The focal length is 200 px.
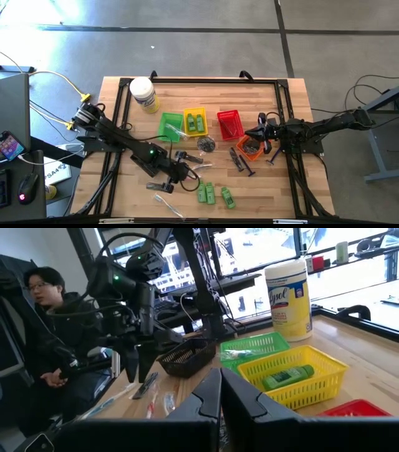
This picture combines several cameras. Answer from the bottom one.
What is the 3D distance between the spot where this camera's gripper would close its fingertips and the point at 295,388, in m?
0.236

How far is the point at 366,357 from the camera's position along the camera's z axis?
40.8 centimetres

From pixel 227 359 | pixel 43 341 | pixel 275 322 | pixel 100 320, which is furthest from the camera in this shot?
pixel 43 341

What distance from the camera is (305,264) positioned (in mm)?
503

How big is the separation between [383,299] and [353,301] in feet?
1.217

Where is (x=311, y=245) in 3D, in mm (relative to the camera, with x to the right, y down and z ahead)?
(1681, -1477, 3124)

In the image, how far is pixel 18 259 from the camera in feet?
7.089

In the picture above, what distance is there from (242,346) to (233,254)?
10.251ft

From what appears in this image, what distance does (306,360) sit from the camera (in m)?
0.400

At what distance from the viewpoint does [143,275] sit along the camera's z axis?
1.364 feet

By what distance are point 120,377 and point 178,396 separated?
11.19 inches

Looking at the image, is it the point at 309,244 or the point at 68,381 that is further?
the point at 309,244

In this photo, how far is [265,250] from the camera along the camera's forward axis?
322.7 cm

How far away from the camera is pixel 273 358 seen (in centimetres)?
39.9

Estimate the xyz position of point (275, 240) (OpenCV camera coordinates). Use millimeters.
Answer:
(1125, -1575, 3174)

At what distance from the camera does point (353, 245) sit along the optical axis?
7.046 feet

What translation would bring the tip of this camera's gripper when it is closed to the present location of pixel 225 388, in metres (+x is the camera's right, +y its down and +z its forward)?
(-0.001, 0.002, -0.022)

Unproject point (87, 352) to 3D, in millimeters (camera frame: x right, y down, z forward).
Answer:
(-479, 48, 832)

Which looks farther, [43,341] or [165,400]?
[43,341]

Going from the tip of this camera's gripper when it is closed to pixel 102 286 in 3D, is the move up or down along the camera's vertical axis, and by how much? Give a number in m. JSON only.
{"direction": "up", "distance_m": 0.111}

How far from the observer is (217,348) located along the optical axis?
65.1cm

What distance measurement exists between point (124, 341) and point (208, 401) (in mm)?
335

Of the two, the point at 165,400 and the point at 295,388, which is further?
the point at 165,400

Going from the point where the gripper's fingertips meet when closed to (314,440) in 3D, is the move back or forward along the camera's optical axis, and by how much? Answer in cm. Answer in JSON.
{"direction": "back", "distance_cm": 7.4}

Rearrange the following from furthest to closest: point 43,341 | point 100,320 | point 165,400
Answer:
point 43,341 → point 165,400 → point 100,320

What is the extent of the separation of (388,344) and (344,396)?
8.37 inches

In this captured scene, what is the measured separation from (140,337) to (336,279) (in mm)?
3614
